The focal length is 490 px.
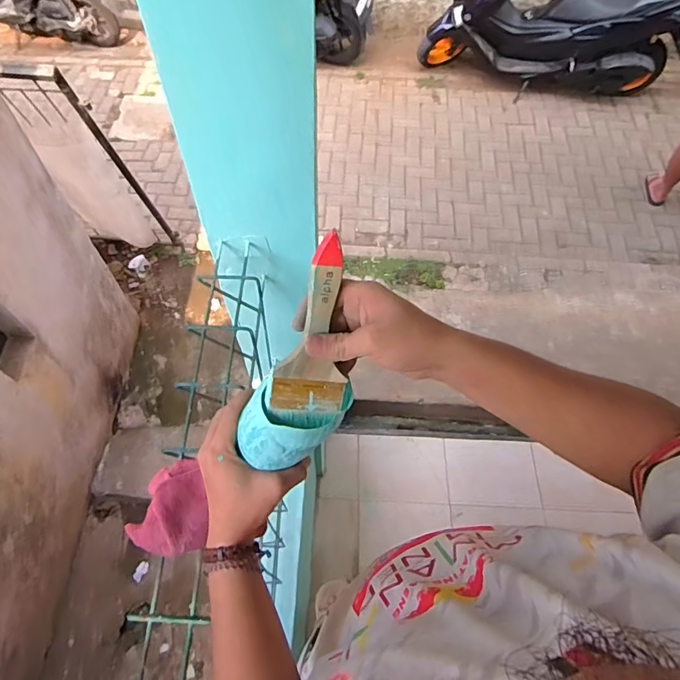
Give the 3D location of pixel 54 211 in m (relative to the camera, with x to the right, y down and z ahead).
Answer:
(-1.183, -0.529, 1.949)

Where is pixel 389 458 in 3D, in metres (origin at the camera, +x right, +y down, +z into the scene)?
(0.233, 0.571, 2.355)

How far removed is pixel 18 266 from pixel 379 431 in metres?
1.718

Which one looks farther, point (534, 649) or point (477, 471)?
point (477, 471)

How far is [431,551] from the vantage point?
0.426m

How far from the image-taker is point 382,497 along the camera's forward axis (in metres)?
2.274

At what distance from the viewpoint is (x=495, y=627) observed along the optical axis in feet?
0.884

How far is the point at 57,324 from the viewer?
205.4cm

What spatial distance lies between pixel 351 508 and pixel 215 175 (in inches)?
72.04

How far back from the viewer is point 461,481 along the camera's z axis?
2319mm

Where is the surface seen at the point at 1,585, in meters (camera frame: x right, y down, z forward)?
(-1.283, 0.930, 1.782)

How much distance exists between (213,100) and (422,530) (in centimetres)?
206.5

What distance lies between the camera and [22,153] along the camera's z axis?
1756mm

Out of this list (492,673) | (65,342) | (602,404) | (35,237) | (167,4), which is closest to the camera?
(492,673)

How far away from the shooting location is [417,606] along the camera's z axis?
34.6 cm

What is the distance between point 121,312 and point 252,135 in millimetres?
2314

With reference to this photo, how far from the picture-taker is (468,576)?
0.362 meters

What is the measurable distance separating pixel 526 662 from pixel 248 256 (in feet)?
2.463

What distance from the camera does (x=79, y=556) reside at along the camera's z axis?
7.435ft

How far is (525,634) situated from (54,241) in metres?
2.217

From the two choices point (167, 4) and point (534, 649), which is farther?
point (167, 4)

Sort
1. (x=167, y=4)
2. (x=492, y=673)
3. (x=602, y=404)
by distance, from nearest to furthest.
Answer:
(x=492, y=673) → (x=602, y=404) → (x=167, y=4)

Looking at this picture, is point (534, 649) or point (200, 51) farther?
point (200, 51)
